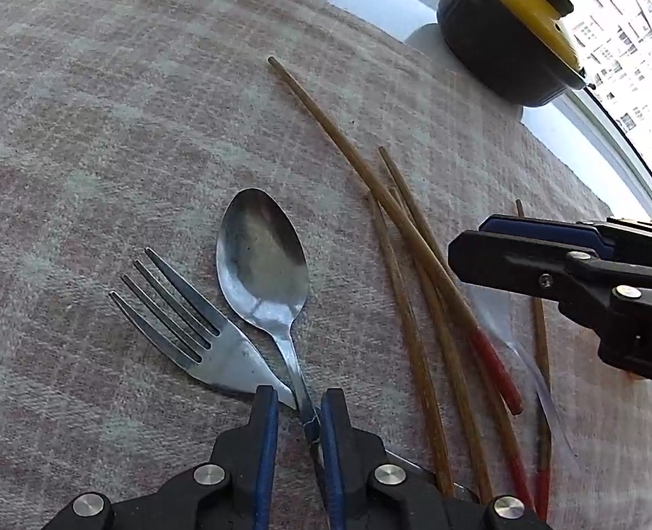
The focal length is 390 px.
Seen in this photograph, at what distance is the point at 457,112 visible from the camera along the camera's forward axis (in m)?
0.261

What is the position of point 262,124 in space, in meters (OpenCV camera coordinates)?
(-0.029, -0.066, 0.174)

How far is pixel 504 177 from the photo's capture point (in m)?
0.256

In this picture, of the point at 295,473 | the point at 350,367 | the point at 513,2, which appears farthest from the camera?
the point at 513,2

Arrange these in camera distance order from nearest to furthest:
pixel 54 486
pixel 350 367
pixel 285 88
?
pixel 54 486 < pixel 350 367 < pixel 285 88

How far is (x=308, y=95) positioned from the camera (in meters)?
0.189

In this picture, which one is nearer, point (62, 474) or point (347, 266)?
point (62, 474)

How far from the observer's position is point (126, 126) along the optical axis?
0.142m

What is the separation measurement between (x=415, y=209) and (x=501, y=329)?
7.9 centimetres

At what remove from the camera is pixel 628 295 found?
0.076m

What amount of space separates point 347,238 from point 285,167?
4.2cm

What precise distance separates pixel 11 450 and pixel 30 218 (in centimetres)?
8.2

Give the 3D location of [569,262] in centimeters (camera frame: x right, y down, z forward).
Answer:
(7.6, -0.2, 10.5)

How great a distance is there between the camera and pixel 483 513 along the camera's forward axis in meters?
0.066

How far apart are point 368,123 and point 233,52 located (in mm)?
84

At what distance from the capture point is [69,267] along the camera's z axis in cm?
11.3

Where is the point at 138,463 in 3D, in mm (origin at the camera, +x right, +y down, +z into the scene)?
(-58, 61, 101)

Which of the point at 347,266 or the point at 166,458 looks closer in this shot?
the point at 166,458

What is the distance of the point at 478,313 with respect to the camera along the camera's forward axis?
7.47 inches

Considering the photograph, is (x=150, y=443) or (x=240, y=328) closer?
(x=150, y=443)

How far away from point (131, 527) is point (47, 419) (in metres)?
0.062

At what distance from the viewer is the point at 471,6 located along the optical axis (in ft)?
0.884

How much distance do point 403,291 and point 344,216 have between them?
4.2 cm
